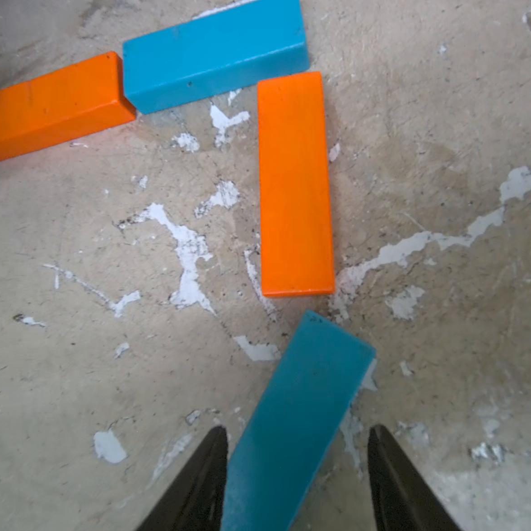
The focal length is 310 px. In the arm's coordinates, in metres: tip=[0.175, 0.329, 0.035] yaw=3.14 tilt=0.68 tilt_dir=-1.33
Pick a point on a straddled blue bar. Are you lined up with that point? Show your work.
Straddled blue bar: at (296, 423)
Spot straight below the gripper: (304, 430)
Gap right in the image: about -0.003 m
Gap up in the image: about 0.002 m
Image right, in the arm's axes = (cos(yaw), sin(yaw)) = (cos(3.14), sin(3.14)) = (-1.000, 0.002)
Image up, in the arm's axes = (-sin(yaw), cos(yaw)) = (-0.002, -1.000)
Move = gap right * image right + gap up * image up = -0.003 * (-1.000, 0.002) + 0.002 * (-0.002, -1.000) = (0.003, -0.002) m
Target = tip + move = (0.175, 0.329) + (0.003, -0.002) = (0.178, 0.327) m
Length of the move = sqrt(0.003^2 + (-0.002)^2) = 0.004 m
Lined up (within 0.02 m)? 0.004 < 0.02, so yes
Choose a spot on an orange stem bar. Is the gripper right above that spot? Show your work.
Orange stem bar: at (294, 183)
Spot straight below the gripper: (304, 430)
Gap right in the image: about -0.004 m
Gap up in the image: about 0.088 m
Image right, in the arm's axes = (cos(yaw), sin(yaw)) = (cos(3.14), sin(3.14)) = (-1.000, 0.002)
Image up, in the arm's axes = (-sin(yaw), cos(yaw)) = (-0.002, -1.000)
Move = gap right * image right + gap up * image up = -0.004 * (-1.000, 0.002) + 0.088 * (-0.002, -1.000) = (0.004, -0.088) m
Target = tip + move = (0.175, 0.329) + (0.004, -0.088) = (0.179, 0.241) m
Length of the move = sqrt(0.004^2 + (-0.088)^2) = 0.088 m
Lined up (within 0.02 m)? 0.088 >= 0.02, so no
